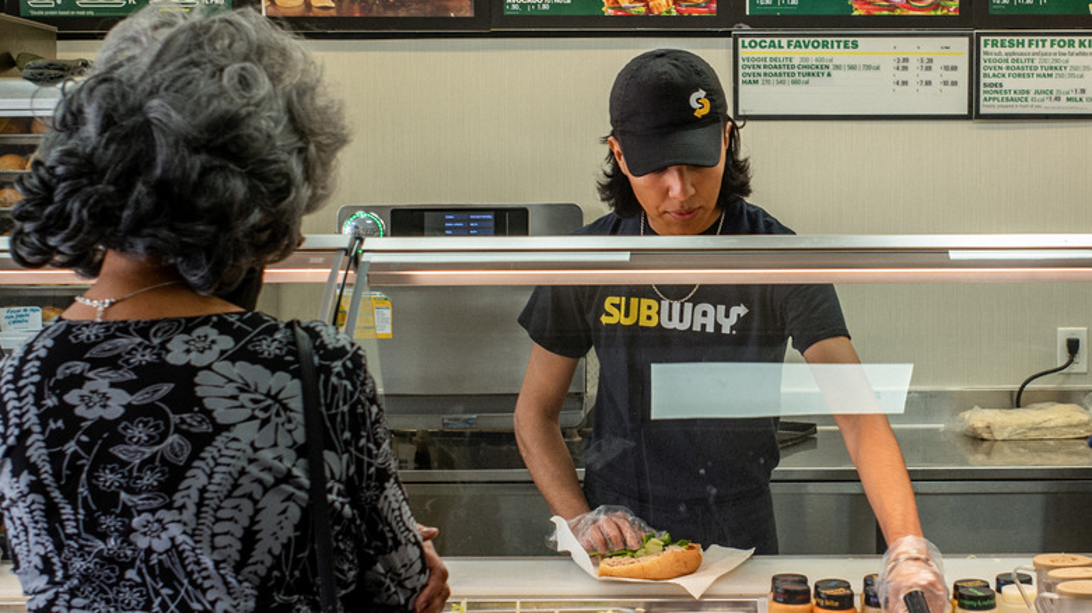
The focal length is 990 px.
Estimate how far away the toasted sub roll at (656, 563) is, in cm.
150.4
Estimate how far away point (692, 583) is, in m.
1.577
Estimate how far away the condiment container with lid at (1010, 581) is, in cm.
145.3
